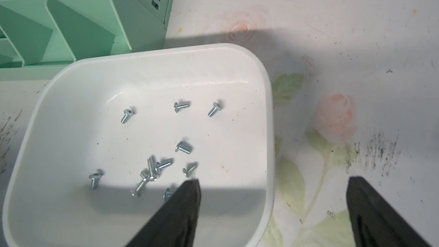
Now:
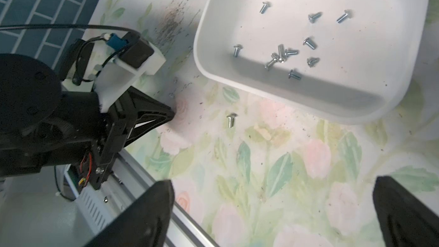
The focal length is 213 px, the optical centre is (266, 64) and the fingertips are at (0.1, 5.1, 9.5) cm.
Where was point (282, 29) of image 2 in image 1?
[150, 136]
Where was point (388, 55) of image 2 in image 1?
[263, 140]
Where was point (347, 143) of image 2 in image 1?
out of view
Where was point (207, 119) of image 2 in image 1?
out of view
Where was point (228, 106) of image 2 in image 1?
out of view
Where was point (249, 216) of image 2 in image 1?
out of view
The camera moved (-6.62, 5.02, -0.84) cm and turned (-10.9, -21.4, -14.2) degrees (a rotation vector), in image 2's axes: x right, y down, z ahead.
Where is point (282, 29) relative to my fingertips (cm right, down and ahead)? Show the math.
Match in image 1: (150, 136)
Lens distortion: small
Without the rotation = (150, 136) rotated by (10.9, 21.4, 14.2) degrees = (234, 70)
Disparity in x = 234 - 282 = -48 px
Pixels from centre = 234 - 266 = -32 px
Depth = (focal length × move right - pixels from centre × move ahead) / disparity = (213 × (-6.62) - (-32) × (-0.84)) / (-48) = (-1410.06 - 26.88) / (-48) = -1436.94 / (-48) = 29.9 cm
Right of the camera ≈ 2.2 cm
Down from the camera ≈ -4.5 cm
Offset = (right, down, depth) - fingertips = (2.2, -4.5, 29.9) - (0.1, 5.1, 9.5) = (2.1, -9.6, 20.4) cm
Between the fingers? no
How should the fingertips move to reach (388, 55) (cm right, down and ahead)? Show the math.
Match in image 1: (263, 140)
Lens distortion: small
Without the rotation = (263, 140) rotated by (10.9, 21.4, 14.2) degrees = (329, 106)
Disparity in x = 329 - 388 = -59 px
Pixels from centre = 329 - 266 = 63 px
Depth = (focal length × move right - pixels from centre × move ahead) / disparity = (213 × (-6.62) - 63 × (-0.84)) / (-59) = (-1410.06 - (-52.92)) / (-59) = -1357.14 / (-59) = 23.0 cm
Right of the camera = (x - centre x) × depth / focal length = (388 - 266) × 23.0 / 213 = 13.2 cm
Down from the camera = (y - centre y) × depth / focal length = (55 - 64) × 23.0 / 213 = -1.0 cm
Offset = (right, down, depth) - fingertips = (13.2, -1.0, 23.0) - (0.1, 5.1, 9.5) = (13.1, -6.1, 13.5) cm
Between the fingers? no
